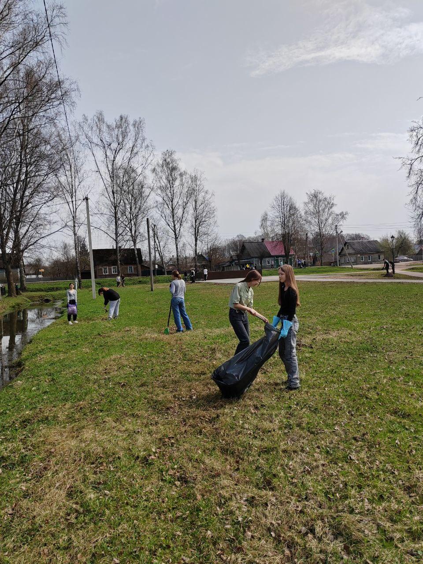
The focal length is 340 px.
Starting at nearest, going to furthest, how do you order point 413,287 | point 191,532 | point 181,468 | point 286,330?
1. point 191,532
2. point 181,468
3. point 286,330
4. point 413,287

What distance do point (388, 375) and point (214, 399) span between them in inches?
121

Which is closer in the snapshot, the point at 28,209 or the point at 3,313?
the point at 3,313

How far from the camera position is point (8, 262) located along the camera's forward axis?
88.4ft

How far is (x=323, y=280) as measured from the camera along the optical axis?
29125mm

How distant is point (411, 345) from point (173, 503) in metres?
6.50

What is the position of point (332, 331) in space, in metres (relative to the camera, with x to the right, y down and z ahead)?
(3.30, 1.36, 9.35)

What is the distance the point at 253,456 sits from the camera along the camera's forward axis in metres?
3.84

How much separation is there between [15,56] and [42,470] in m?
16.7

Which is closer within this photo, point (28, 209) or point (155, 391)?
point (155, 391)

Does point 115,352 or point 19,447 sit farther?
point 115,352

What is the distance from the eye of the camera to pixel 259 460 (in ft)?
12.3

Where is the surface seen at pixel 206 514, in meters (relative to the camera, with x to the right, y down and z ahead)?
(-0.04, 2.06, 3.02)

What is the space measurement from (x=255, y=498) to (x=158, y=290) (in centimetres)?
2803

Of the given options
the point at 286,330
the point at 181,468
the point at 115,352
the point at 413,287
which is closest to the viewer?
the point at 181,468

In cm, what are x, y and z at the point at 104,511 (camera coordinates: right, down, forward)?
(-97, 210, 311)

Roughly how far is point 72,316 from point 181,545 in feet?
42.6

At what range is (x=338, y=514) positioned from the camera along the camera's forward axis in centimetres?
294

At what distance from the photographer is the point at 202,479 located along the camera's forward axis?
3.51 metres

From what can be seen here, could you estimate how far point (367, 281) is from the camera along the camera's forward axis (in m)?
24.2

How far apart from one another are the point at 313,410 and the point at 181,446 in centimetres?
194

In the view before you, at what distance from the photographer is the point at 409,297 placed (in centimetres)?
1514

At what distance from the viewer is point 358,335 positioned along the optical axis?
28.4ft
